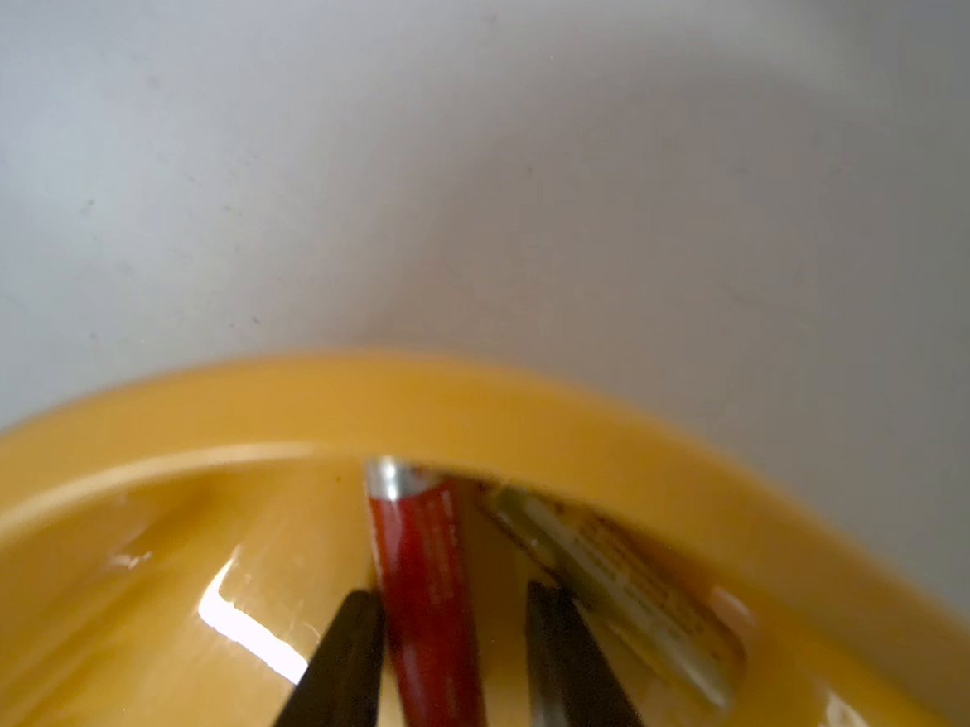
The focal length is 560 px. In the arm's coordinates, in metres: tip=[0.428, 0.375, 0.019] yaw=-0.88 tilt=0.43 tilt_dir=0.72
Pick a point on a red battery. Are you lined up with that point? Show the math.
Red battery: at (427, 626)
Going straight down, the gripper lands at: (448, 620)
Gap right in the picture ~ -0.003 m
Gap up in the picture ~ 0.005 m
Picture right, in the arm's axes = (cos(yaw), sin(yaw)) = (cos(-0.88), sin(-0.88)) = (0.637, -0.771)
Picture up, in the arm's axes = (-sin(yaw), cos(yaw)) = (0.771, 0.637)
Move = gap right * picture right + gap up * picture up = -0.003 * (0.637, -0.771) + 0.005 * (0.771, 0.637) = (0.002, 0.005) m
Goal = tip + move = (0.428, 0.375) + (0.002, 0.005) = (0.430, 0.380) m
Distance to move = sqrt(0.002**2 + 0.005**2) = 0.005 m
Lined up (within 0.02 m)? 0.005 < 0.02, so yes
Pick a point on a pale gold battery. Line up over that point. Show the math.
Pale gold battery: at (624, 582)
Going straight down, the gripper lands at: (448, 620)
Gap right in the picture ~ 0.027 m
Gap up in the picture ~ 0.011 m
Picture right, in the arm's axes = (cos(yaw), sin(yaw)) = (cos(-0.88), sin(-0.88)) = (0.637, -0.771)
Picture up, in the arm's axes = (-sin(yaw), cos(yaw)) = (0.771, 0.637)
Move = gap right * picture right + gap up * picture up = 0.027 * (0.637, -0.771) + 0.011 * (0.771, 0.637) = (0.026, -0.014) m
Goal = tip + move = (0.428, 0.375) + (0.026, -0.014) = (0.454, 0.361) m
Distance to move = sqrt(0.026**2 + (-0.014)**2) = 0.030 m
Lined up before moving (within 0.02 m)? 0.030 >= 0.02, so no
